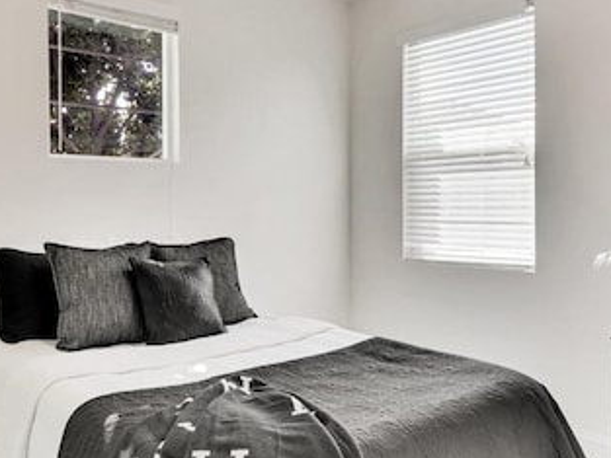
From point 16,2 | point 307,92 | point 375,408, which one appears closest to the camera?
point 375,408

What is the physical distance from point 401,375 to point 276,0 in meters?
2.69

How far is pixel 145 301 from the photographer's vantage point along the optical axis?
262 cm

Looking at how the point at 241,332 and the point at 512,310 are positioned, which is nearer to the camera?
the point at 241,332

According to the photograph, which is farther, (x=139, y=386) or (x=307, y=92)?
(x=307, y=92)

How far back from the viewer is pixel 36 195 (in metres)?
3.00

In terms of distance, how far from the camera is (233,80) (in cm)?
377

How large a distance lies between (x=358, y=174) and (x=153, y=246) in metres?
1.85

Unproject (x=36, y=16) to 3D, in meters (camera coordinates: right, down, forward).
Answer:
(-1.29, -1.01, 2.99)

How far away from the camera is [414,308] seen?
4.04 metres

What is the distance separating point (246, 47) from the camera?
3831mm

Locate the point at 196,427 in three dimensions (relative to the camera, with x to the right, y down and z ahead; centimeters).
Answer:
(-26, 48, 153)

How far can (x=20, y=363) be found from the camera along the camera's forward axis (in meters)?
2.28

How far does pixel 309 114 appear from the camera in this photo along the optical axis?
419 centimetres

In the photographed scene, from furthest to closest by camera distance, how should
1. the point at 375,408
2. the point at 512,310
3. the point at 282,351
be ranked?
the point at 512,310 > the point at 282,351 > the point at 375,408

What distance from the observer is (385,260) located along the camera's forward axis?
13.9 ft

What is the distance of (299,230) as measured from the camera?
13.6ft

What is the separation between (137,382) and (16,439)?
427mm

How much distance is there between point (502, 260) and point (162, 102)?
2.10m

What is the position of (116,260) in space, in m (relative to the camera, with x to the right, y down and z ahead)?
(-0.81, 0.13, 2.69)

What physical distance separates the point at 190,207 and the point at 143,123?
20.7 inches

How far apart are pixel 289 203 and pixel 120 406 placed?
2.41 meters
